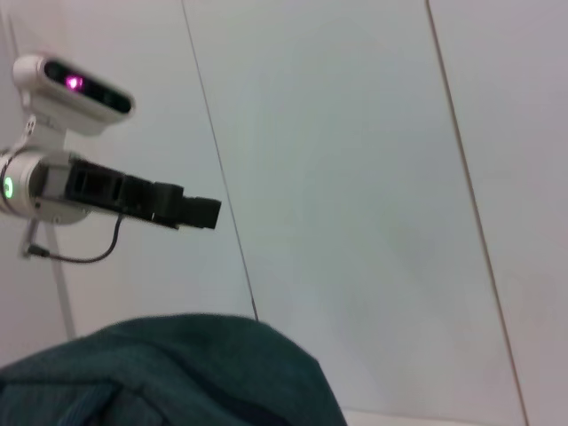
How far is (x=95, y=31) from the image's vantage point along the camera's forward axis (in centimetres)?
100.4

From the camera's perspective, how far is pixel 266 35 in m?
0.67

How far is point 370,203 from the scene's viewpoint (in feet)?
1.96

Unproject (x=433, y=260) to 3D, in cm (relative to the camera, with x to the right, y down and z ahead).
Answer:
(14.8, 4.7, 55.6)

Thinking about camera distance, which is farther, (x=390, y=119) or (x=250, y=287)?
(x=250, y=287)

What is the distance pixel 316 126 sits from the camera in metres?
0.64

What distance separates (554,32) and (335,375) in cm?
45.3

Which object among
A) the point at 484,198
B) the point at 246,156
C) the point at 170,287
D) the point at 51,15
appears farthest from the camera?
the point at 51,15

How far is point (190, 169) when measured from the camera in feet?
2.75

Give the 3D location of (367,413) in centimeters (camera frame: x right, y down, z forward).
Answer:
(9.4, 24.1, 65.9)

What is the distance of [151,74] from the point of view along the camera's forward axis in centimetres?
88.2

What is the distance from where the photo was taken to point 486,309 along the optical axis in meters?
0.53

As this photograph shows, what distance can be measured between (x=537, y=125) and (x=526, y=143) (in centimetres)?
1.7

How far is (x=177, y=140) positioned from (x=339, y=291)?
14.87 inches

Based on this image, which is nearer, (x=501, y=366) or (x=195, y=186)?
(x=501, y=366)

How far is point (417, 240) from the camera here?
56.5 centimetres

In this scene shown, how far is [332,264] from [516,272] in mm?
221

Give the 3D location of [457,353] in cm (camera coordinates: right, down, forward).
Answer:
(17.2, 14.2, 55.6)

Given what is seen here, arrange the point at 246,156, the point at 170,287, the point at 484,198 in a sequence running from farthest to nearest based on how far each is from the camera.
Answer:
the point at 170,287
the point at 246,156
the point at 484,198

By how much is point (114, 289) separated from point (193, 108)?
0.47 meters

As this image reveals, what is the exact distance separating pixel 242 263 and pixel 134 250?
0.32 meters

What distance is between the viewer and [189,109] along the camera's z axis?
0.82m

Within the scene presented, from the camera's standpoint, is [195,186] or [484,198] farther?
[195,186]
